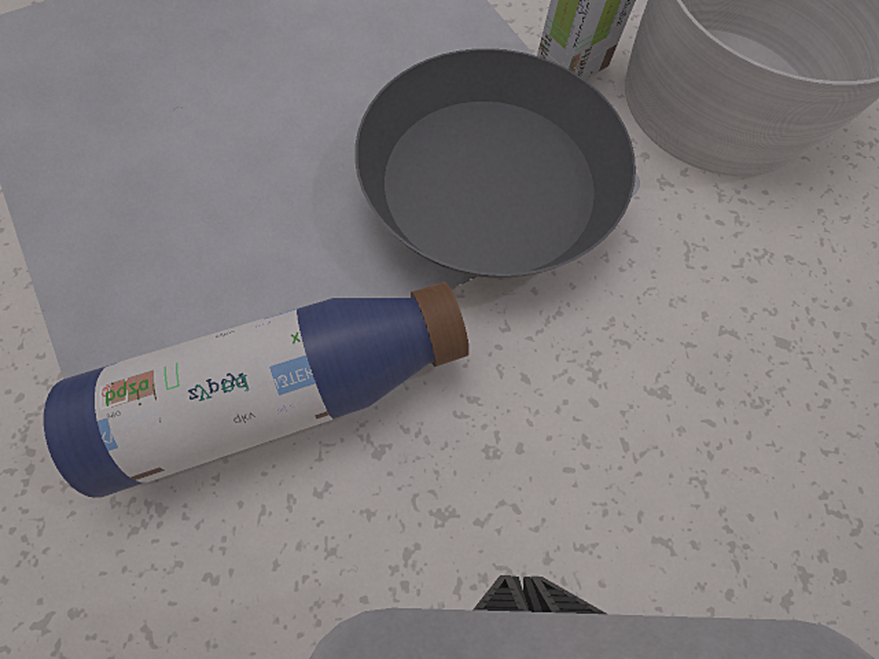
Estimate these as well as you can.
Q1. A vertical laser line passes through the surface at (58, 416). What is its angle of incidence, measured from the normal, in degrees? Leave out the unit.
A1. 4

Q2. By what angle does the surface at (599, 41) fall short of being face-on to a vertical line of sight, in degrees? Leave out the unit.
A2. 90

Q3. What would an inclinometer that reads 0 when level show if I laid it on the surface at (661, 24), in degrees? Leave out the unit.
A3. 88

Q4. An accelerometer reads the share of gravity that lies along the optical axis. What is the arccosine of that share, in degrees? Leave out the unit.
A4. 21

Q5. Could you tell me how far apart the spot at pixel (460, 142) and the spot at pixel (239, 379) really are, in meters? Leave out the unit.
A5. 0.15

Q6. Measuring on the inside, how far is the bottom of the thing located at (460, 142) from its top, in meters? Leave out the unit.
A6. 0.02

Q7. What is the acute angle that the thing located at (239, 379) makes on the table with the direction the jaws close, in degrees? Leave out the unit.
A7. 21

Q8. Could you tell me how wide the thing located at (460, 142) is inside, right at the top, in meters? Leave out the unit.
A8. 0.12

